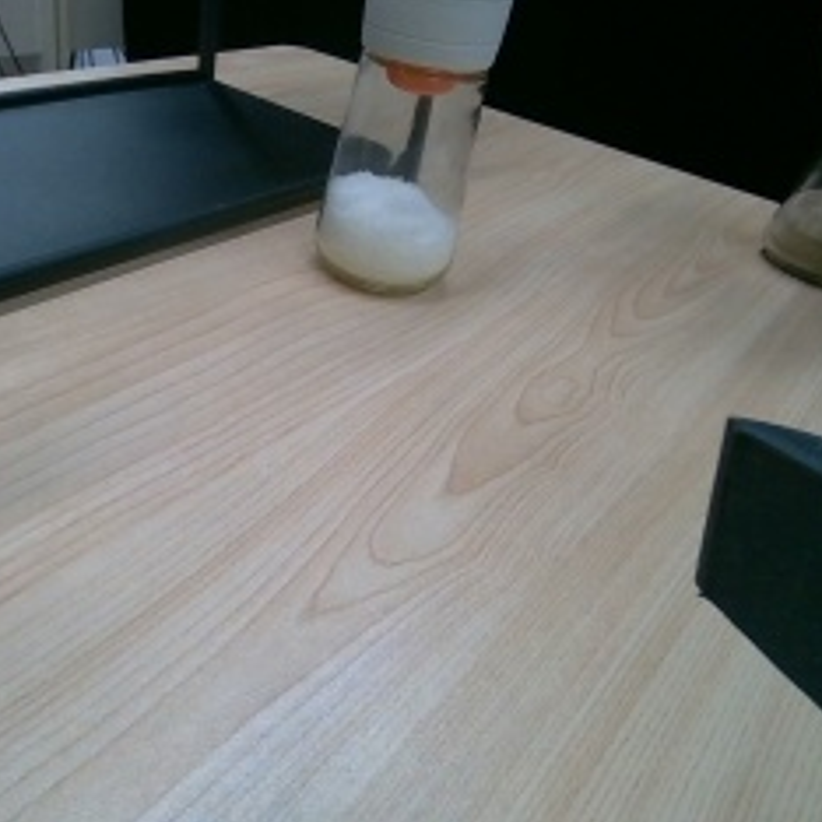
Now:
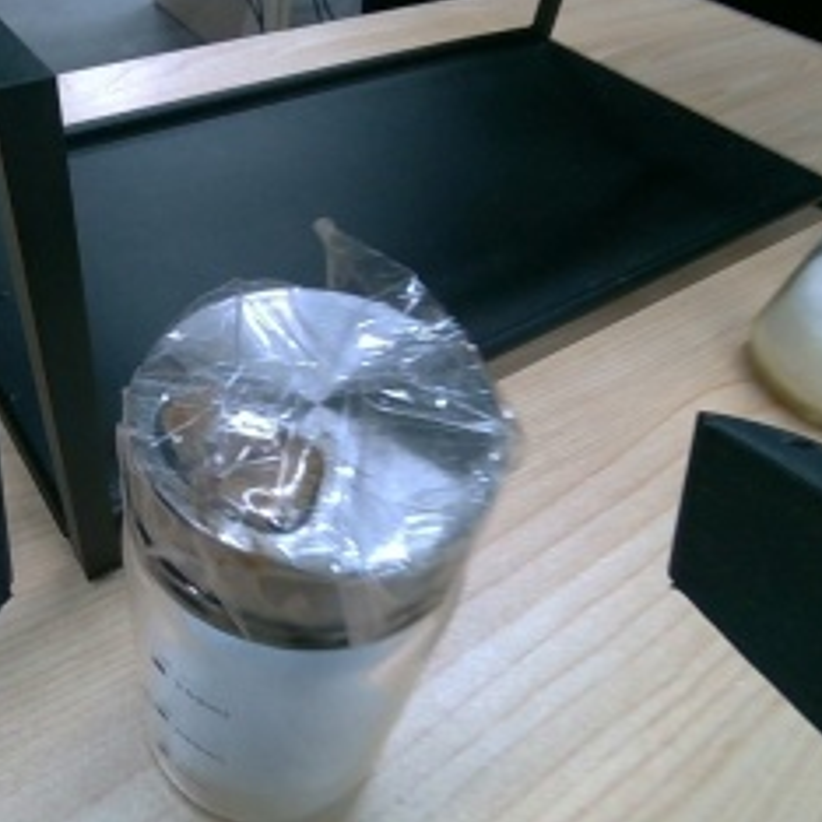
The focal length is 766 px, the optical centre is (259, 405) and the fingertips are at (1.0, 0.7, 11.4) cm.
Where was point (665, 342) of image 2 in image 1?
[260, 251]
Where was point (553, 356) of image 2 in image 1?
[166, 262]
